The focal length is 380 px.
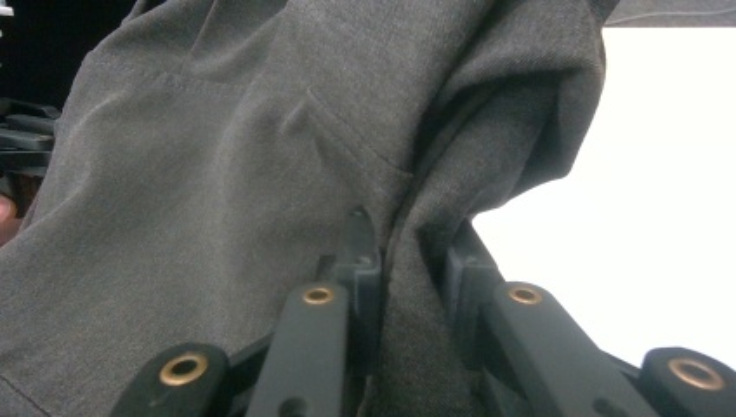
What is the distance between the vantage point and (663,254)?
264 millimetres

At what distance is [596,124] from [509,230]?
13.1 cm

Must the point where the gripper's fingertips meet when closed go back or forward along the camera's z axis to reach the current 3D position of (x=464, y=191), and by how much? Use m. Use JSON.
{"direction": "back", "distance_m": 0.028}

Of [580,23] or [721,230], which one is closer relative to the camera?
[580,23]

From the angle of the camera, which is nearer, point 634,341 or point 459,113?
point 459,113

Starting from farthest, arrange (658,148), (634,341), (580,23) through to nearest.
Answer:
(658,148) → (634,341) → (580,23)

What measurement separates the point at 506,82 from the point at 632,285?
0.250m

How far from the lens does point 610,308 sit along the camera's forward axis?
0.260 m

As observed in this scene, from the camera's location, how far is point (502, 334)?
64 millimetres

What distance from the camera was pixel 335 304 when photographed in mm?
68

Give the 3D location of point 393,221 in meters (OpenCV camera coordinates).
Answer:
(0.006, 0.003, 0.093)

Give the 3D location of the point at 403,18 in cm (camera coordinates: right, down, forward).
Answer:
(0.8, -4.3, 8.4)

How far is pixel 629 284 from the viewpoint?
263 millimetres

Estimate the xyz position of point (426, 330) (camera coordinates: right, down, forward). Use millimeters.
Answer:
(13, 27, 83)

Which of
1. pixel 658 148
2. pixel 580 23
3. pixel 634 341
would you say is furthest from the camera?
pixel 658 148

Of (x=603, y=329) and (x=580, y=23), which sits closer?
(x=580, y=23)

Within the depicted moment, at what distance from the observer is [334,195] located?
0.136 meters

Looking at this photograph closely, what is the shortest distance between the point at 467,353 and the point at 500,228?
26.5 centimetres

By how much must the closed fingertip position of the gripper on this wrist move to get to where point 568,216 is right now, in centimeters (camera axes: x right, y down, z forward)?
(15.6, 0.0, 19.5)

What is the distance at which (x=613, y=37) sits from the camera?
0.394m

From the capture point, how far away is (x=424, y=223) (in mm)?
87

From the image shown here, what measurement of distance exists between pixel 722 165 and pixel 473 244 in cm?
31.0

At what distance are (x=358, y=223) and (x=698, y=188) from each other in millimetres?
306

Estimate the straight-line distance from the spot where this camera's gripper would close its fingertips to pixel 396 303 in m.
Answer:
0.032

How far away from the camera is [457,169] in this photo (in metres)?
0.085

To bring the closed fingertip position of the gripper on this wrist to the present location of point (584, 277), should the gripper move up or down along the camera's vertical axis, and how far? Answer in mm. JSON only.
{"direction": "down", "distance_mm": 44}

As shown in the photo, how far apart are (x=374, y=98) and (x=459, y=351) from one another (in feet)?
0.202
